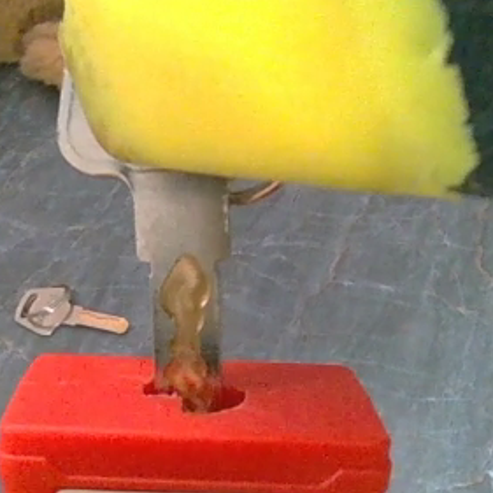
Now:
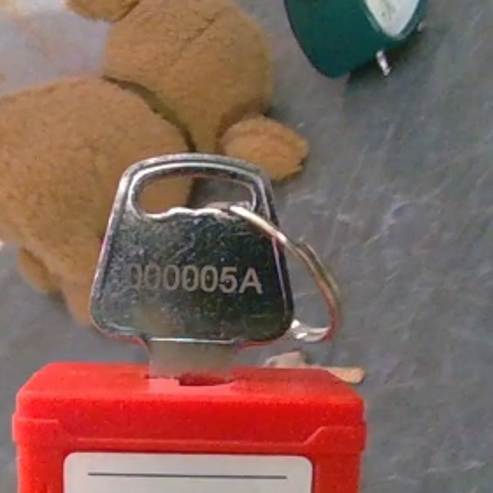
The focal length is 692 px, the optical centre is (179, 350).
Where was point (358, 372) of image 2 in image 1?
[124, 323]
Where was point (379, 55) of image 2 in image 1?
out of view
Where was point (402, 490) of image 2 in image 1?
hidden
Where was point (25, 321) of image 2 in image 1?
out of view
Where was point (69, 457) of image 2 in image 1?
moved
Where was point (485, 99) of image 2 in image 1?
hidden
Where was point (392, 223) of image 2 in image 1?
hidden
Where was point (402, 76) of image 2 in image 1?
hidden
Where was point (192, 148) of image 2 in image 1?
out of view
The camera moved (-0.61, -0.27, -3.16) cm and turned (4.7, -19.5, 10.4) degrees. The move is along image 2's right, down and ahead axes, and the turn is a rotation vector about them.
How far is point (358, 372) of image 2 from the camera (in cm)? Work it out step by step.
Match in image 1: (124, 323)
Lens distortion: small
Corrected for the turn = (124, 323) rotated by (-4.7, 19.5, -10.4) degrees = (364, 369)
Parallax in x = 364 − 358 = 6 px, too small to triangulate
Depth ≈ 31.0 cm
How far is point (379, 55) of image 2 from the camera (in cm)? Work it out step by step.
Match in image 1: out of view, so can't triangulate
Depth ≈ 42.5 cm
